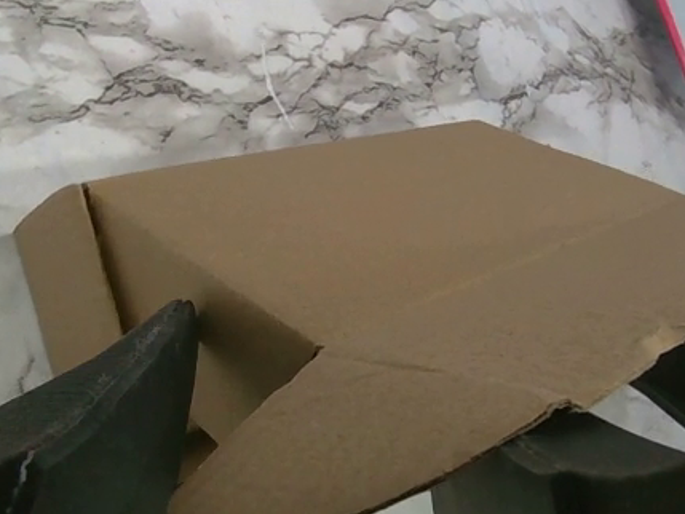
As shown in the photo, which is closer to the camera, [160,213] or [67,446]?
[67,446]

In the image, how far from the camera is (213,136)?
0.871ft

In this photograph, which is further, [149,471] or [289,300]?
[289,300]

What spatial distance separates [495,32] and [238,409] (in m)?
0.33

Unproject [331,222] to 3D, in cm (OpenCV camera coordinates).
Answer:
(-0.3, -0.9, 17.2)

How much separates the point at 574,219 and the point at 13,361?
0.548 feet

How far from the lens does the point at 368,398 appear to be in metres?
0.10

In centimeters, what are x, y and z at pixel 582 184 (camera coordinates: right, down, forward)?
(7.6, -2.3, 22.0)

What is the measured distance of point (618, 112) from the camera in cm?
48.7

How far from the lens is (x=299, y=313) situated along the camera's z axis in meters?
0.13

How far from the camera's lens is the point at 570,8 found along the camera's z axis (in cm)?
47.3

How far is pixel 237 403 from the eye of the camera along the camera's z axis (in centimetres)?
14.6

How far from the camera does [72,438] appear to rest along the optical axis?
0.08 m

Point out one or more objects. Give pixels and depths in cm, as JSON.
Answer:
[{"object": "paper box", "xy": [404, 237], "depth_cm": 16.9}]

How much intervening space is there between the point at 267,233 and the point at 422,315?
0.05 m

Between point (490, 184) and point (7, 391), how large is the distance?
0.16m

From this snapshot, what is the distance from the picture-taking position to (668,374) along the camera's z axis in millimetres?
222

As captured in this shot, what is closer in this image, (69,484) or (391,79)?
(69,484)
